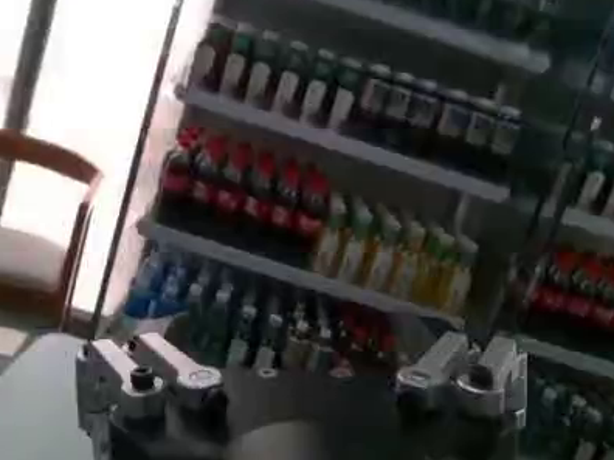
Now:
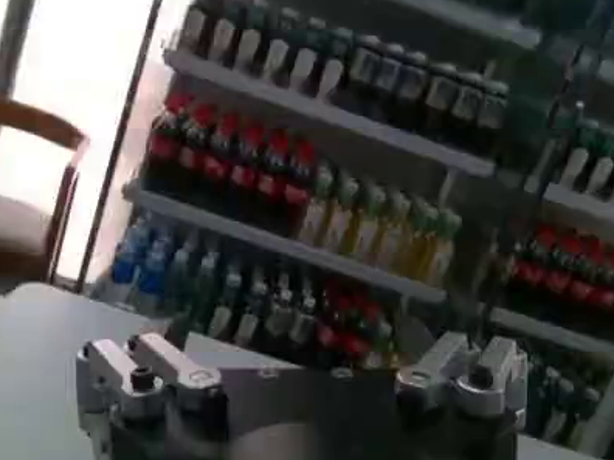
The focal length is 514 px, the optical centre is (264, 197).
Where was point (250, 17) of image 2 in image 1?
[259, 51]
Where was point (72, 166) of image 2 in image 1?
[86, 201]
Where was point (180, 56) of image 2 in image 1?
[191, 91]
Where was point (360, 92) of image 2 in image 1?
[371, 121]
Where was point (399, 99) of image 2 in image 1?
[410, 127]
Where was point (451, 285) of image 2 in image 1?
[470, 313]
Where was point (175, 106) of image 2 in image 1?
[188, 139]
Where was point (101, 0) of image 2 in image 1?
[112, 36]
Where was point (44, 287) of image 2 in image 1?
[62, 337]
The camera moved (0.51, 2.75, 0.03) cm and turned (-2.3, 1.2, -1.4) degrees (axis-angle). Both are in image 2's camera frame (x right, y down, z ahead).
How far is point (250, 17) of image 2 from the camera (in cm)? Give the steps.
Same point in image 1: (259, 51)
Lens distortion: small
Corrected for the turn = (259, 51) rotated by (2.3, -1.2, 1.4) degrees = (252, 28)
Disparity in y = 28 - 17 = 11 px
Pixels from centre = 28 - 197 = -169 px
Depth = (focal length * move down - pixels from centre * move ahead) / disparity = (514 * 2.75 - (-169) * 0.03) / 11 = (1413.5 - (-5.07)) / 11 = 1418.57 / 11 = 129.0 cm
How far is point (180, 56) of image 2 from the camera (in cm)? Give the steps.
Same point in image 1: (191, 91)
Lens distortion: small
Corrected for the turn = (191, 91) rotated by (2.3, -1.2, 1.4) degrees = (182, 67)
Disparity in y = 67 - 56 = 11 px
Pixels from centre = 67 - 197 = -130 px
Depth = (focal length * move down - pixels from centre * move ahead) / disparity = (514 * 2.75 - (-130) * 0.03) / 11 = (1413.5 - (-3.9)) / 11 = 1417.4 / 11 = 128.9 cm
